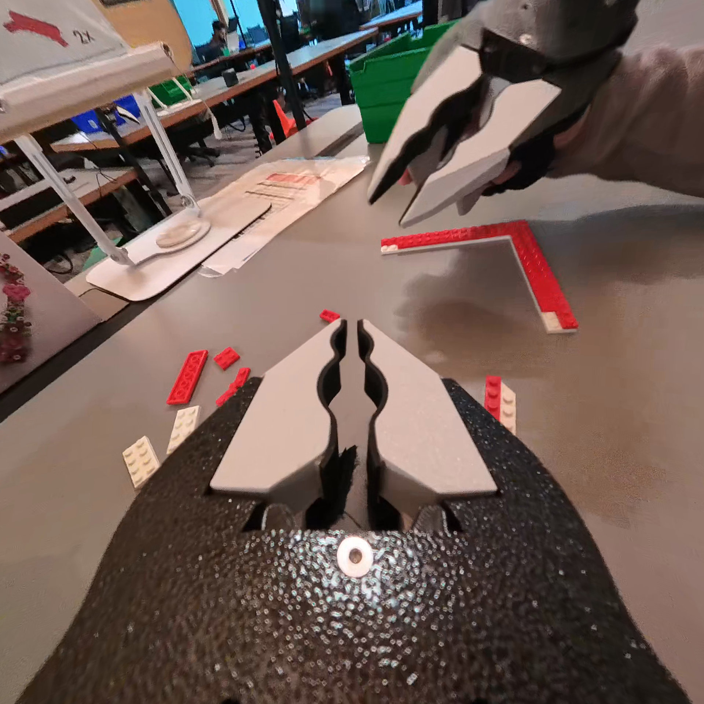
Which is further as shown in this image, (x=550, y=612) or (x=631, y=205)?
(x=631, y=205)

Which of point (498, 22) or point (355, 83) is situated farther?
point (355, 83)

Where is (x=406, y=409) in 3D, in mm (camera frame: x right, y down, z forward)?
(15, 16, 84)

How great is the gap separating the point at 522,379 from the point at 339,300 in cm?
15.1

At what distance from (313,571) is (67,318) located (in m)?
0.368

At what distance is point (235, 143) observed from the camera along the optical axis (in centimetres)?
401.6

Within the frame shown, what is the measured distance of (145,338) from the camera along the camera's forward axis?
10.92 inches

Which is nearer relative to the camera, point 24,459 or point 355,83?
point 24,459

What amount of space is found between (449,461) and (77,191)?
5.854ft

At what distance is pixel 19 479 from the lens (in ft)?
0.666

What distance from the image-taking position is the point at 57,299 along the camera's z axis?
277 millimetres

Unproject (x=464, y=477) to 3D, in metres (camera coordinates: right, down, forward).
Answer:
(0.025, 0.028, 0.067)

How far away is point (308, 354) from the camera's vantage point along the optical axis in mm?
107

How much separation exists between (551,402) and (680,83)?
0.695ft

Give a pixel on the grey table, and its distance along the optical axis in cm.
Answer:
[266,289], 28.8 cm

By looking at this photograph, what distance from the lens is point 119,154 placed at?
1.371 meters

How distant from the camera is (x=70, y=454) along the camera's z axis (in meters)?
0.208

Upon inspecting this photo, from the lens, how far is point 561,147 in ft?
0.679
